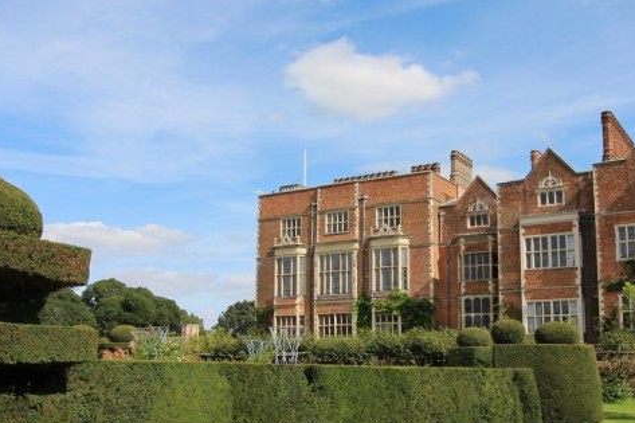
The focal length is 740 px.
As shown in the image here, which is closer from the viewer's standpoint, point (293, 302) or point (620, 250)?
point (620, 250)

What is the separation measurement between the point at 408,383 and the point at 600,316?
70.7 ft

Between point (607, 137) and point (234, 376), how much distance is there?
30.9m

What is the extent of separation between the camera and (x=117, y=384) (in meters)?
8.44

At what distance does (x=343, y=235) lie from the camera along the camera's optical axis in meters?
43.2

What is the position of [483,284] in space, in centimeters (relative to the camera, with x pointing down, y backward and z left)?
(378, -3773, -863)

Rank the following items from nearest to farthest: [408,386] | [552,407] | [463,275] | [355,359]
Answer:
1. [408,386]
2. [552,407]
3. [355,359]
4. [463,275]

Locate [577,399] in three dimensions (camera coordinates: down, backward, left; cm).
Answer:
(497, -1895, -689)

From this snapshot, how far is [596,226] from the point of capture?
34018mm

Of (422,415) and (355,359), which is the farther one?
(355,359)

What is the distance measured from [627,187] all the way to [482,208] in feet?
26.0

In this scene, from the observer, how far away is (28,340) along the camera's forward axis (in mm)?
6831

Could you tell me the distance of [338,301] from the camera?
42047mm

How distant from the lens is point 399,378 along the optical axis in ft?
45.0

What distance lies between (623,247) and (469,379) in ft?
66.6

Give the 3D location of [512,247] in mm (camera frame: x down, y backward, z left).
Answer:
(1858, -36640, -9782)

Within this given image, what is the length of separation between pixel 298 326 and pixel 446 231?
392 inches

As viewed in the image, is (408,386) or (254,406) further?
(408,386)

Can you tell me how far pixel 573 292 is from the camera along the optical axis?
3414 centimetres

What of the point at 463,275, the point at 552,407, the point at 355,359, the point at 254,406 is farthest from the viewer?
the point at 463,275

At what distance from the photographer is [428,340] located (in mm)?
31116

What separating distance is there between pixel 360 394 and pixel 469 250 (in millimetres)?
26894

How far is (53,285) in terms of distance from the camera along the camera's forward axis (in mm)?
7470
